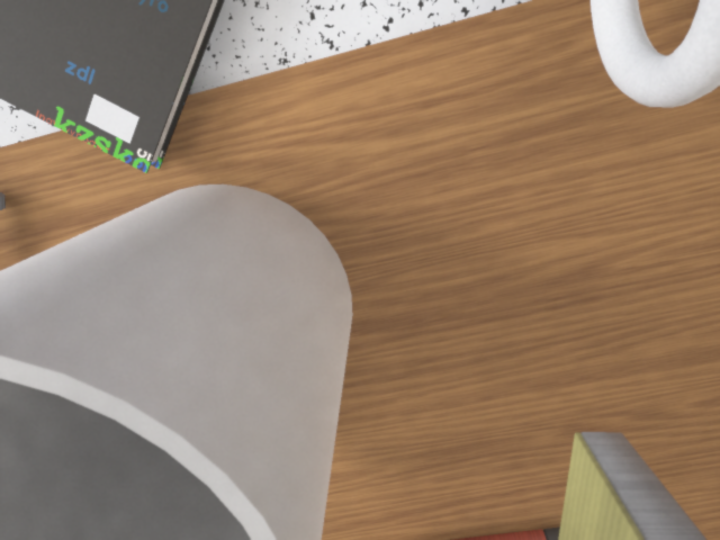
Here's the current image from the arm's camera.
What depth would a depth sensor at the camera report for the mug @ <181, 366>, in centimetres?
6.8 cm
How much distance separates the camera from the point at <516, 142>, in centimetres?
15.0 cm
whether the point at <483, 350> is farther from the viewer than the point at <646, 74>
yep
